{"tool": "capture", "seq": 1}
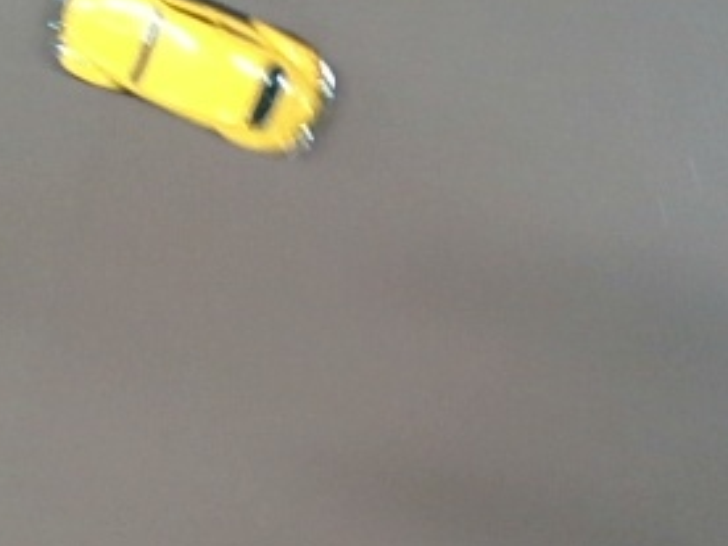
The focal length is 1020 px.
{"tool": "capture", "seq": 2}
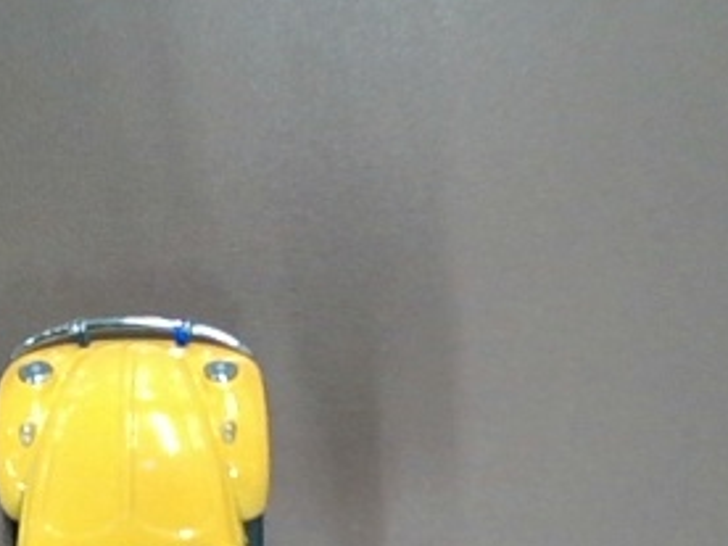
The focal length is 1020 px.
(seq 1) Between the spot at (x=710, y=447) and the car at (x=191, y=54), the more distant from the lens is the spot at (x=710, y=447).
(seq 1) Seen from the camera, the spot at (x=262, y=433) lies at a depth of forty-seven centimetres.
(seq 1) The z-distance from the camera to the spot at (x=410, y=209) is forty-four centimetres.
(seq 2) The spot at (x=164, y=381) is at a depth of seventeen centimetres.
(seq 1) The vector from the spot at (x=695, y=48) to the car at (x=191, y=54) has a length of twenty centimetres.
